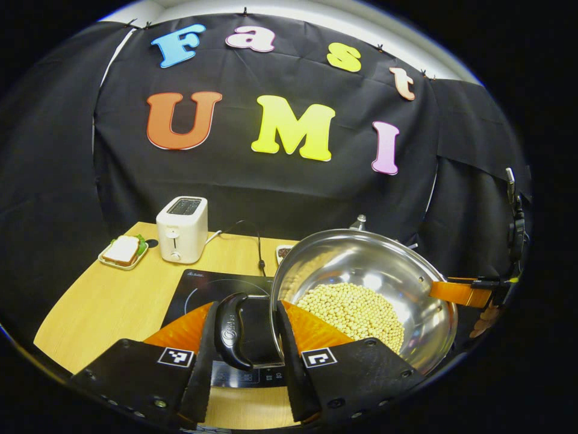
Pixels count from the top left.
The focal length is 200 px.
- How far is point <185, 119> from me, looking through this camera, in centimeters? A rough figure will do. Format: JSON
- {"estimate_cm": 57}
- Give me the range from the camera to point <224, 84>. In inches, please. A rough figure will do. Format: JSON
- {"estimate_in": 21}
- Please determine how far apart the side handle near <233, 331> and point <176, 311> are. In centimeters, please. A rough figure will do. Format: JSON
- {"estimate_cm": 29}
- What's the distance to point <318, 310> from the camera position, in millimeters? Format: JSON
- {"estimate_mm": 203}
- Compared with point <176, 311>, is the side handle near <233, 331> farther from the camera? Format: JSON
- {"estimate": false}
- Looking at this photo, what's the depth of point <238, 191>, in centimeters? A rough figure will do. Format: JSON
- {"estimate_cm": 75}
